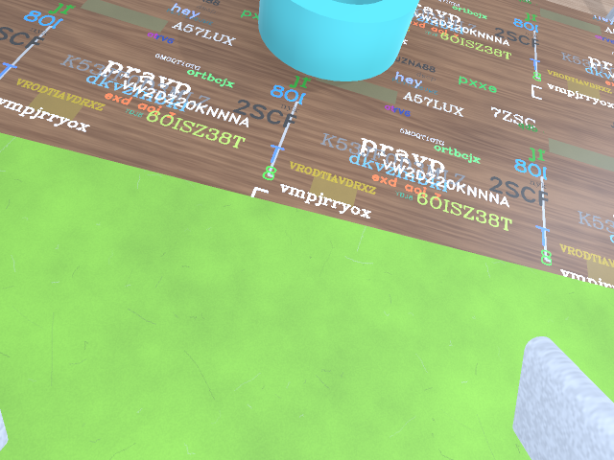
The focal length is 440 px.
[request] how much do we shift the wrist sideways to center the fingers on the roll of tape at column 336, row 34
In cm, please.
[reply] 3.1 right
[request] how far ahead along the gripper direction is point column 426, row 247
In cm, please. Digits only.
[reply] 17.2
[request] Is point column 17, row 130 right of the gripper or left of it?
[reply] left
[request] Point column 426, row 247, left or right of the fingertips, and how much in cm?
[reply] 8.2 right
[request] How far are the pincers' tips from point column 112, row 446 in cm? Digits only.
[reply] 13.5
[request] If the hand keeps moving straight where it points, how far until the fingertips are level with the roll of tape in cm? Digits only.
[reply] 24.5
